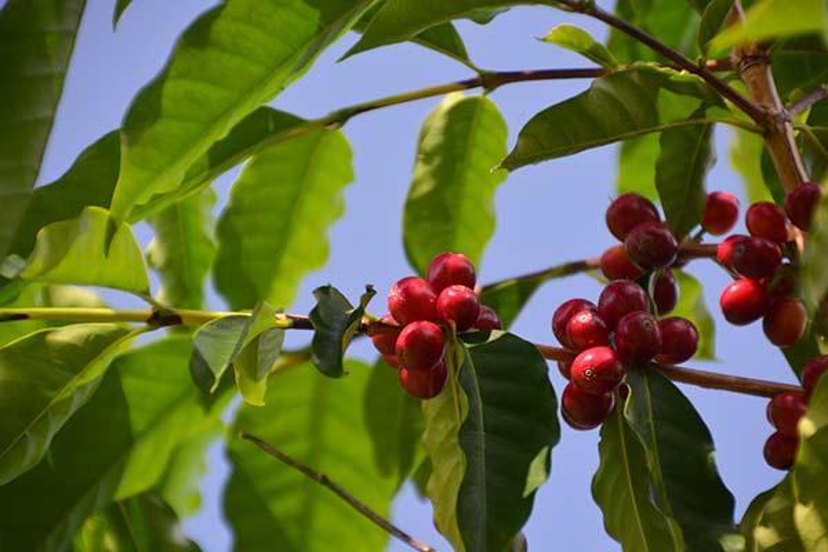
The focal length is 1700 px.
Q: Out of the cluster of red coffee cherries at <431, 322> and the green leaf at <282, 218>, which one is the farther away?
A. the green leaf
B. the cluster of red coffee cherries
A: A. the green leaf
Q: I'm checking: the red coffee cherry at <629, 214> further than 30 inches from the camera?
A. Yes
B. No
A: B. No
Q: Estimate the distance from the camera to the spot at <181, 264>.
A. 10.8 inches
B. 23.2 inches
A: B. 23.2 inches
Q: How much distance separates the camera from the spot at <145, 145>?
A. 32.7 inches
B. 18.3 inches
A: B. 18.3 inches
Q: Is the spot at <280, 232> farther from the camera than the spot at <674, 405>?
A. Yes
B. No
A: A. Yes
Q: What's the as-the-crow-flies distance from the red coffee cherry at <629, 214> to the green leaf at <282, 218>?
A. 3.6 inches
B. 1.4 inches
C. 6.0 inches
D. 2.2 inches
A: C. 6.0 inches
